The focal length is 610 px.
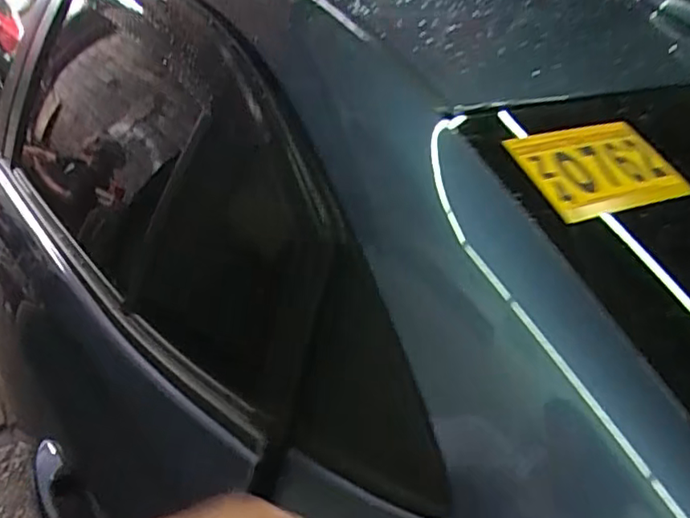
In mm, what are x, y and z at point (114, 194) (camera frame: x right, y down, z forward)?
(-507, -141, 1355)

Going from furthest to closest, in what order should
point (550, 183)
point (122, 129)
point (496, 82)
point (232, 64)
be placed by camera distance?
point (122, 129) → point (496, 82) → point (232, 64) → point (550, 183)

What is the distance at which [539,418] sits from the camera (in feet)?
2.547

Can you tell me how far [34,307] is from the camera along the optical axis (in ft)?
2.943

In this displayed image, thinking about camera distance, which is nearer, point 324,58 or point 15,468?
point 324,58

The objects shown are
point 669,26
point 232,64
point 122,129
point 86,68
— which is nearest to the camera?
point 232,64

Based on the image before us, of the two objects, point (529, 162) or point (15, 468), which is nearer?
point (529, 162)

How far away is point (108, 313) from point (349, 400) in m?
0.433

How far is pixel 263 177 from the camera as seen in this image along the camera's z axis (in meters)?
0.744

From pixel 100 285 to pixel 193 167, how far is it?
0.203 m

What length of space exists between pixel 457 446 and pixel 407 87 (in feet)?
1.702

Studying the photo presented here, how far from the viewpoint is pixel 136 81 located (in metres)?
1.700

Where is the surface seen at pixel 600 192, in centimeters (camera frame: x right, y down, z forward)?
(20.4, -5.3, 48.2)

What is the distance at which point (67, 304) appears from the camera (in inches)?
33.56

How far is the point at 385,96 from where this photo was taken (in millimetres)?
639

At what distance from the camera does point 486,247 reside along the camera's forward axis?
0.504m

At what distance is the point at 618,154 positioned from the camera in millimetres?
527

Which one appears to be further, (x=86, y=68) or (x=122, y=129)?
(x=86, y=68)

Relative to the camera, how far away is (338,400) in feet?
3.369

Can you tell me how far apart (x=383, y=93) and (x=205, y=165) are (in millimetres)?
293

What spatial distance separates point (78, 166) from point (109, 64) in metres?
0.548

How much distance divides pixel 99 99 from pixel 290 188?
129.4 centimetres

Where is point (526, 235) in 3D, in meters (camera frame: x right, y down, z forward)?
(0.145, -0.019, 0.483)
